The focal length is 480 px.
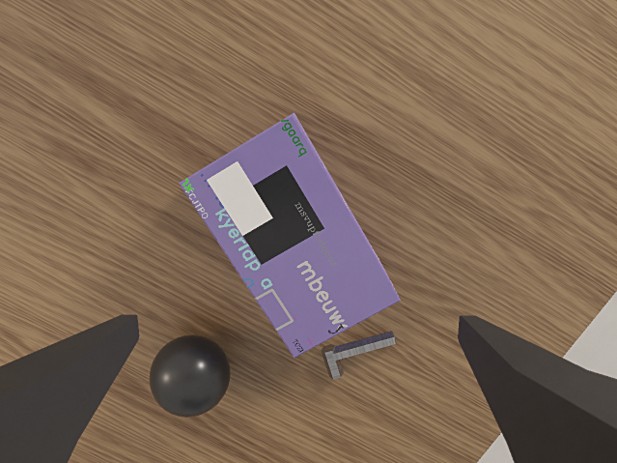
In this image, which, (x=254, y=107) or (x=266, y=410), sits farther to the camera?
(x=266, y=410)

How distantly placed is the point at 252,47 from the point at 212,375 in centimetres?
15.5

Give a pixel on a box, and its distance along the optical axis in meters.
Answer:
(291, 236), 0.199 meters

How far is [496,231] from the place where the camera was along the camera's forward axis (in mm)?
247

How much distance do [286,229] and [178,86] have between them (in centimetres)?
9.0

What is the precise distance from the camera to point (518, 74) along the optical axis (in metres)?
0.228

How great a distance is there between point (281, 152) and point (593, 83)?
0.157m

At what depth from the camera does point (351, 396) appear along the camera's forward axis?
270mm

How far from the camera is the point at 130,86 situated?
22.7cm

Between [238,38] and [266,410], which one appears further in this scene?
[266,410]

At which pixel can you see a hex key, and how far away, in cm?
(353, 349), 25.4 cm

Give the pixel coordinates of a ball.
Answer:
(189, 376)

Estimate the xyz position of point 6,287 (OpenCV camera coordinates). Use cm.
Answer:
(-15.8, 2.9, 25.1)

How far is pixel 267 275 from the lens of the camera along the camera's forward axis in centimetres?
20.3

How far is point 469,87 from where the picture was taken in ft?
0.751

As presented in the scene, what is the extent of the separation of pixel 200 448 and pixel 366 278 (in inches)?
6.07

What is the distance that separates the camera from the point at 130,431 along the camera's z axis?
10.76 inches

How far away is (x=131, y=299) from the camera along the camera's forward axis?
0.253m

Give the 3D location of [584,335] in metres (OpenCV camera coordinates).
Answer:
(0.602, 0.227, 1.048)
